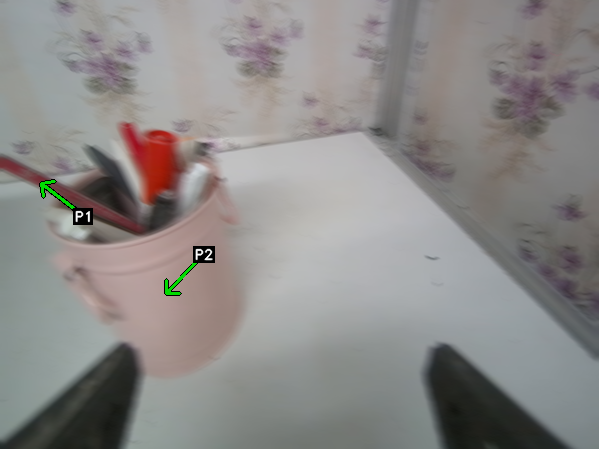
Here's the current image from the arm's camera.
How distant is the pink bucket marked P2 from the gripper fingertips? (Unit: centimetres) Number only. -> 9.4
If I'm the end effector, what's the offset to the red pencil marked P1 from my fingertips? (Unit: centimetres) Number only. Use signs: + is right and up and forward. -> [-11.8, 2.4, 7.1]
